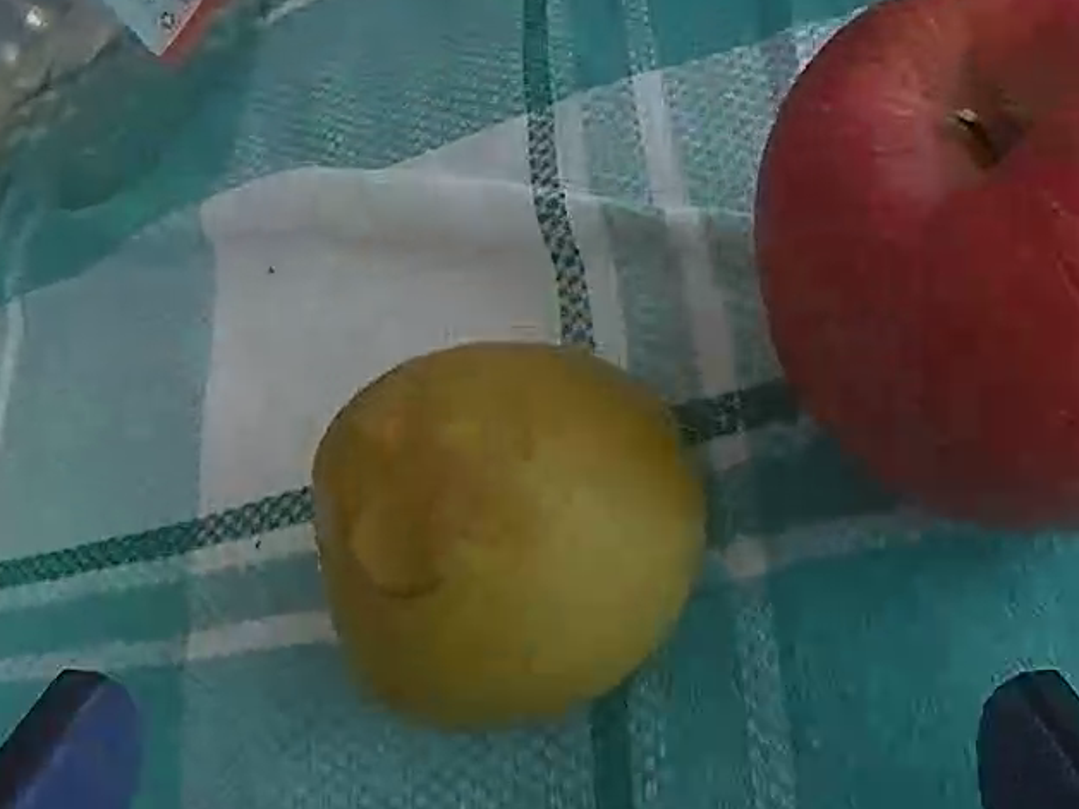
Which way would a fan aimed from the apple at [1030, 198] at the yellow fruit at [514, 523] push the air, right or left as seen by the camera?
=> left
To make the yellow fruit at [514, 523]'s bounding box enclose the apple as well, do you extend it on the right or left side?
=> right
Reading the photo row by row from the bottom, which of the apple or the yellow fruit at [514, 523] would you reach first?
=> the yellow fruit
